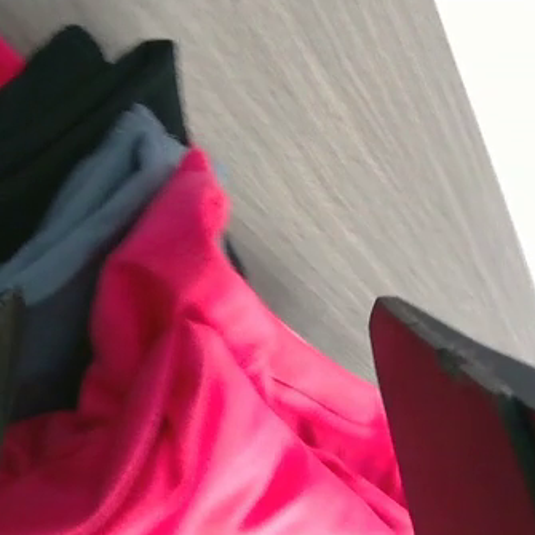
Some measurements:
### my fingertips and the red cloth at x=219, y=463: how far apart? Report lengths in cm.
5.0 centimeters

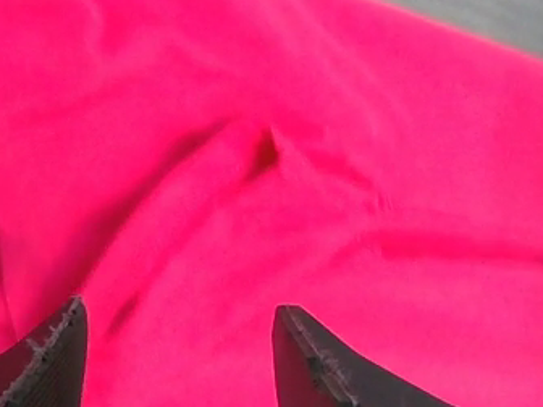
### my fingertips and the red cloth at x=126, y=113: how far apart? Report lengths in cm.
10.8 centimeters

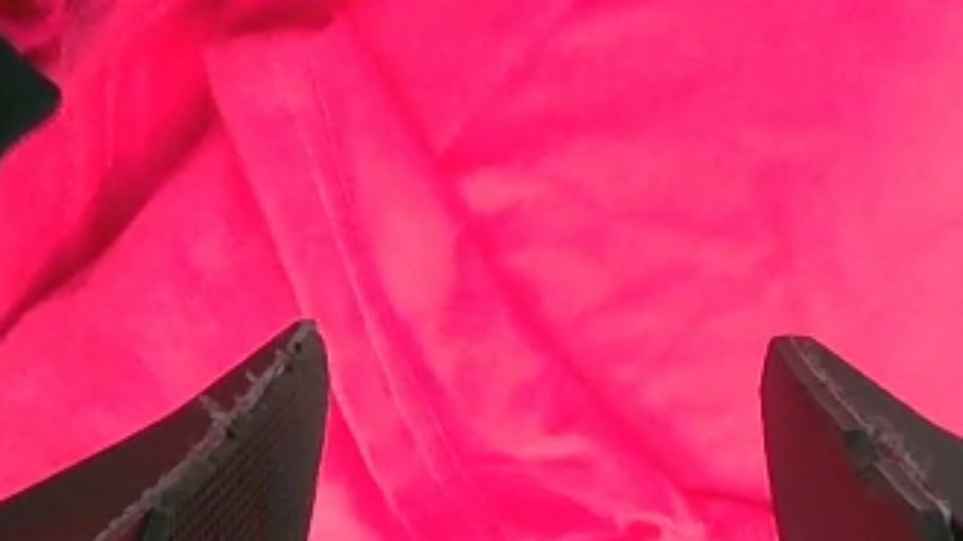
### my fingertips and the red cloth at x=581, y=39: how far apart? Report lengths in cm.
14.4 centimeters

